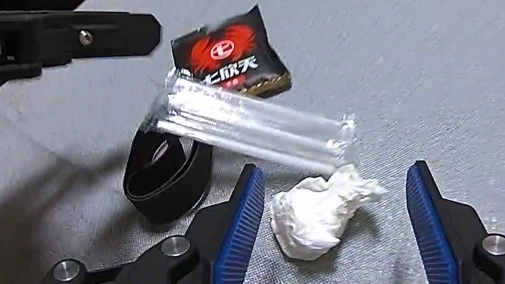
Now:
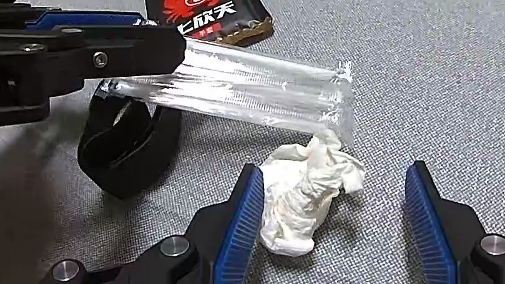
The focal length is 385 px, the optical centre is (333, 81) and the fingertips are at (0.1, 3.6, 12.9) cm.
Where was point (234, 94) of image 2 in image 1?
[257, 136]
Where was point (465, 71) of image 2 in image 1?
[454, 120]
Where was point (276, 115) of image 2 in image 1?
[293, 155]
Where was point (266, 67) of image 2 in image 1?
[284, 115]
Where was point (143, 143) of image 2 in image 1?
[180, 176]
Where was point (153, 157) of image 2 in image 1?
[188, 189]
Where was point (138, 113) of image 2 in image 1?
[175, 149]
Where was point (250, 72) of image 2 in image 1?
[274, 121]
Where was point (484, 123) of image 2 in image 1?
[469, 163]
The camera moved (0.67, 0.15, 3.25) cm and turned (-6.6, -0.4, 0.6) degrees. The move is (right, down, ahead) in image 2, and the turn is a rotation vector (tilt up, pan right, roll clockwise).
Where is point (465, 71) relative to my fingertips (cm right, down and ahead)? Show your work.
Match in image 1: (454, 120)
Lens distortion: small
Corrected for the turn = (454, 120) rotated by (6.6, 0.4, -0.6) degrees = (457, 74)
Parallax in x = 457 - 465 = -8 px, too small to triangulate
Depth by eye ≈ 16.5 cm
Right of the camera ≈ 5.9 cm
Down from the camera ≈ -0.4 cm
Offset = (right, down, depth) - fingertips = (5.9, -0.4, 16.5) - (0.1, 3.6, 12.9) = (5.8, -4.0, 3.6) cm
Between the fingers? no
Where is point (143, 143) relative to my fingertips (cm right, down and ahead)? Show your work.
Match in image 1: (180, 176)
Lens distortion: too large to triangulate
Depth by eye ≈ 13.9 cm
Right of the camera ≈ -7.6 cm
Down from the camera ≈ 2.5 cm
Offset = (right, down, depth) - fingertips = (-7.6, 2.5, 13.9) - (0.1, 3.6, 12.9) = (-7.7, -1.1, 1.0) cm
Between the fingers? no
